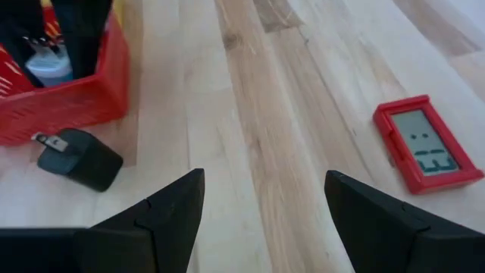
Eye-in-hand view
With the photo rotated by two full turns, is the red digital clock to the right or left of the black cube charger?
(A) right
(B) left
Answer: (A)
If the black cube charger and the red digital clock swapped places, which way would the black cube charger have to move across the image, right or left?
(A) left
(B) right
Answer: (B)
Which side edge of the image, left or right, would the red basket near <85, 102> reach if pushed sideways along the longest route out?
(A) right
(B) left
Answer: (A)
